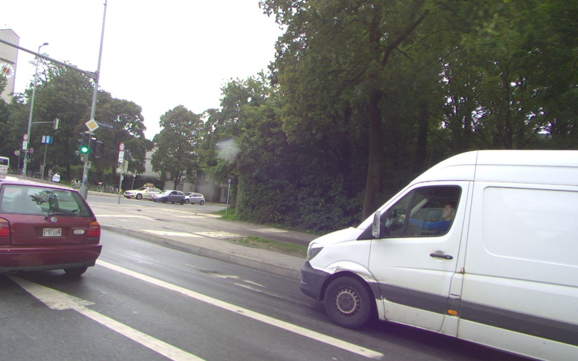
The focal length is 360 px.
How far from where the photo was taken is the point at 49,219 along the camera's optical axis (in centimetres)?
440

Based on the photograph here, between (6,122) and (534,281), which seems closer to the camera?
(534,281)

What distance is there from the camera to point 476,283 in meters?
4.19

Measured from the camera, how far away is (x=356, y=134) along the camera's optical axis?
1710cm

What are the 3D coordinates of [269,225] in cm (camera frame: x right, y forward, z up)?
(-106, 1879, -228)

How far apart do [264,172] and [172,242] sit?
9400mm

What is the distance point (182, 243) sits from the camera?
9.84 m

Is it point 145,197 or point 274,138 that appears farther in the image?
point 145,197

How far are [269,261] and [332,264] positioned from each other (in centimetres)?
369

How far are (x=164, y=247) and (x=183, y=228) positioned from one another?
480 cm

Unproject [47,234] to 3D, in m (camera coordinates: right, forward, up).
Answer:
(-2.93, 4.26, -0.63)

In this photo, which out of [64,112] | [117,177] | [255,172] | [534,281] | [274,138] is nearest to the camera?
[534,281]

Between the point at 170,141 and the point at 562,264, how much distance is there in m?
52.1

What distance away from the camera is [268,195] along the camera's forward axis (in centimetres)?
1904

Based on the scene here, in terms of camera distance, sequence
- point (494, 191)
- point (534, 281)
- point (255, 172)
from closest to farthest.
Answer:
1. point (534, 281)
2. point (494, 191)
3. point (255, 172)

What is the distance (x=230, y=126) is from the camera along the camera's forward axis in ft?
88.1

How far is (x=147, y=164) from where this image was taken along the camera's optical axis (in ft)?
190

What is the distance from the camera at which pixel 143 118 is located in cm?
5095

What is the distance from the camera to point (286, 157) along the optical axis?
1972 cm

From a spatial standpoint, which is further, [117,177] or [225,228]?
[117,177]

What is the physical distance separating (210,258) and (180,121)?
44013 mm

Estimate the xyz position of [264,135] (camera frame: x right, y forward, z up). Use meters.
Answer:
(-1.31, 19.30, 2.28)

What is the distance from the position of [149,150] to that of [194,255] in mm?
46415
